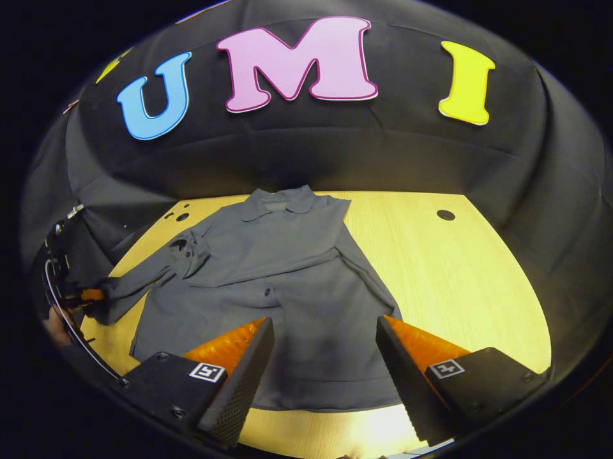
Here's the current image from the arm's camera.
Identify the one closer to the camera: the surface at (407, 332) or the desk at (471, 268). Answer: the surface at (407, 332)
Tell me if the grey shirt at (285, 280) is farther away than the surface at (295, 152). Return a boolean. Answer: false
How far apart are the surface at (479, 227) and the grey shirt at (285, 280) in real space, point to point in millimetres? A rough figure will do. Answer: 511 mm
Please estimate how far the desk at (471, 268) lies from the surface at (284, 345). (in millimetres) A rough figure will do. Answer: 385 mm
